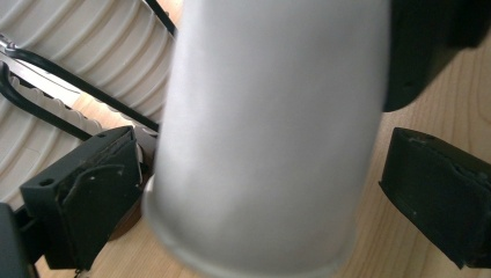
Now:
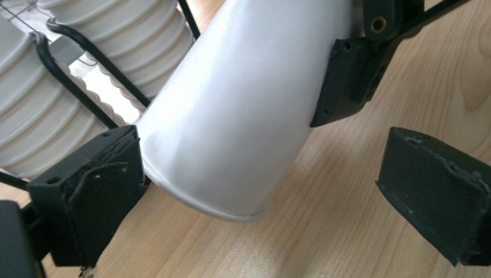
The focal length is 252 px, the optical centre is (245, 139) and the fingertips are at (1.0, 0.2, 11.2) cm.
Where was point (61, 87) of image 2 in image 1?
[33, 117]
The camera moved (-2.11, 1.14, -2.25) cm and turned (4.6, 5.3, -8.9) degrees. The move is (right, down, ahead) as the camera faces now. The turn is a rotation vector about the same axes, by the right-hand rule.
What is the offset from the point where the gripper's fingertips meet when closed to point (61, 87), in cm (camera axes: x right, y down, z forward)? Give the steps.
Same point in image 1: (33, 117)
Lens distortion: small
Without the rotation = (33, 117) rotated by (-4.6, -5.3, 8.9) degrees = (-3, 99)
Shift in x = -3 - 61 = -64 px
Pixels from centre = -3 - 245 = -248 px
Depth = (focal length * move right - pixels from centre * move ahead) / shift = (252 * (-2.11) - (-248) * (-2.25)) / (-64) = (-531.72 - 558) / (-64) = -1089.72 / (-64) = 17.0 cm
Right of the camera = (x - centre x) * depth / focal length = (61 - 245) * 17.0 / 252 = -12.4 cm
Down from the camera = (y - centre y) * depth / focal length = (87 - 139) * 17.0 / 252 = -3.5 cm
From the fingertips = (right, down, depth) - fingertips = (-12.4, -3.5, 17.0) - (1.0, 0.2, 11.2) = (-13.4, -3.7, 5.8) cm
If I closed now, would that point be between the fingertips? no
